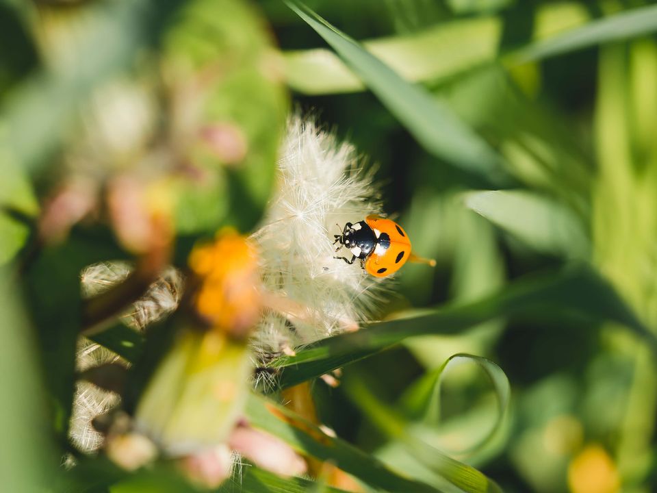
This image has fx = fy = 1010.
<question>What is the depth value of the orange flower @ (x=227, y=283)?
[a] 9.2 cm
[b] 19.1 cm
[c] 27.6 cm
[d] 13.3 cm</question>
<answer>[a] 9.2 cm</answer>
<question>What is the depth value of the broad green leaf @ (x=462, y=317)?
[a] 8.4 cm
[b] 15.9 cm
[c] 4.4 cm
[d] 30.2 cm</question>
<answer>[a] 8.4 cm</answer>
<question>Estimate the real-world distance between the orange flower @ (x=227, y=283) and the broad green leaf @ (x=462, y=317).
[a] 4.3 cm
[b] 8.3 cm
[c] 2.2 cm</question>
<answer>[c] 2.2 cm</answer>
